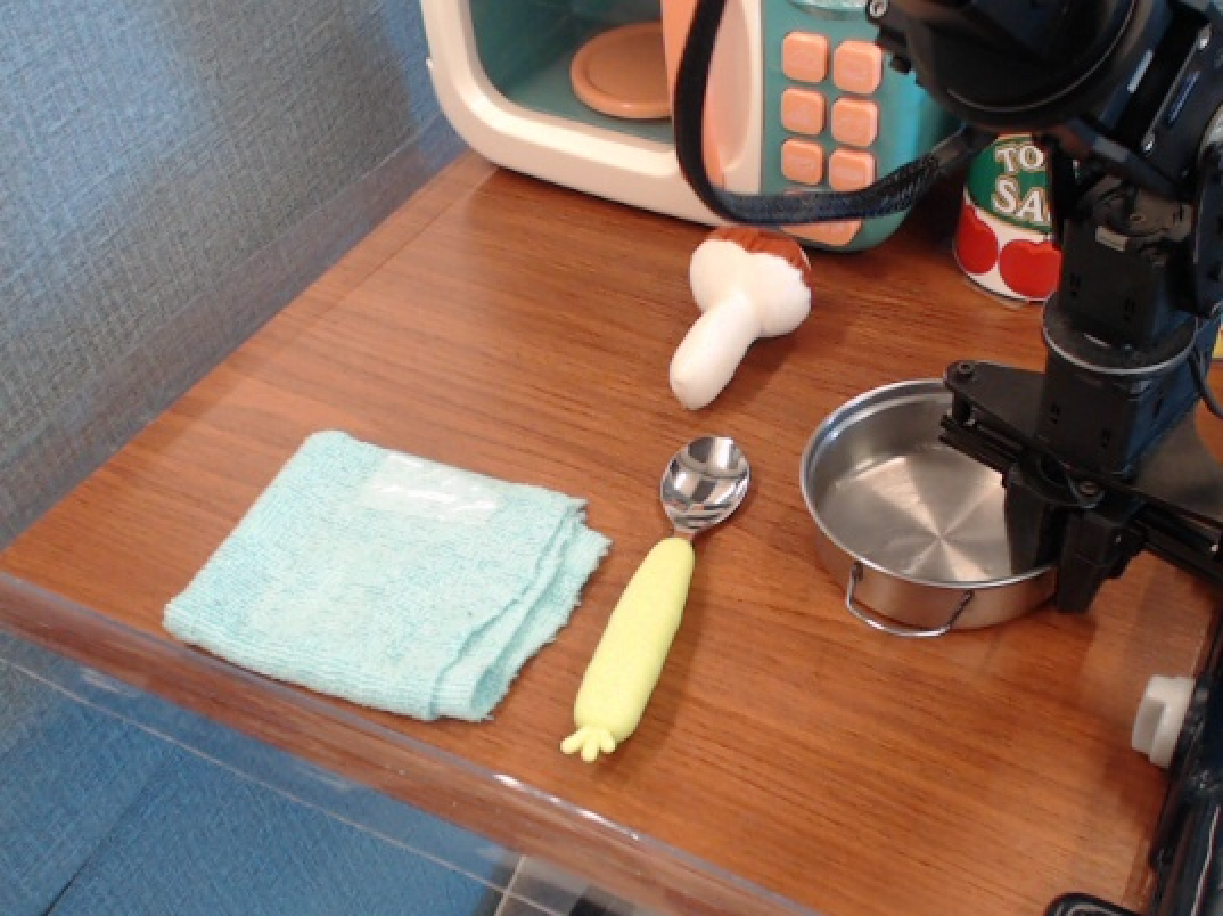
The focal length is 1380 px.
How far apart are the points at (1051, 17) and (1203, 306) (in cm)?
12.7
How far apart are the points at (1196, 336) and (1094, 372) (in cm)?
4.0
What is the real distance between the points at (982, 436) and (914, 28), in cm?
19.1
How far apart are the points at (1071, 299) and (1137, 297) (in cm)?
2.1
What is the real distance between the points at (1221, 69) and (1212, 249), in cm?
4.8
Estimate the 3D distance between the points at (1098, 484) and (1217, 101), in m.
0.138
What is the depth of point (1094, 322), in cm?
36.0
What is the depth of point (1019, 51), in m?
0.238
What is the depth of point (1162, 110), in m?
0.287
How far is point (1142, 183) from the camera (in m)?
0.310
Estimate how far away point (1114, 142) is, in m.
0.285
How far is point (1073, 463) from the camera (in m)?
0.396
